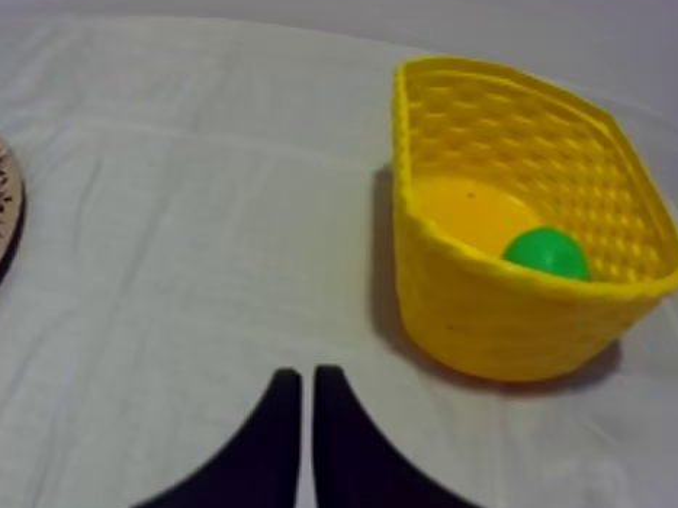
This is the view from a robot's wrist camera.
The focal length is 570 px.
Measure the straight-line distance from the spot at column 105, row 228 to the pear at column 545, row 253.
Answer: Just about 277 mm.
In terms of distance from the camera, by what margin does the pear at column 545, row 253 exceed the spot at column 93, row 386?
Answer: Looks like 52 mm.
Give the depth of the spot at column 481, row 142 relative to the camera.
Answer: About 428 mm.
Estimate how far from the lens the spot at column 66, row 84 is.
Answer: Depth: 458 mm.
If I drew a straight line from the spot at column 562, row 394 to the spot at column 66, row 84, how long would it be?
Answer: It comes to 477 mm.
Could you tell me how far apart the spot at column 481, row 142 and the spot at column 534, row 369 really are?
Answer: It's about 199 mm.
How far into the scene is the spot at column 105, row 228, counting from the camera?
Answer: The camera is 348 mm from the spot at column 105, row 228.
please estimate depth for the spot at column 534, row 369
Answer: Somewhere near 300 mm.
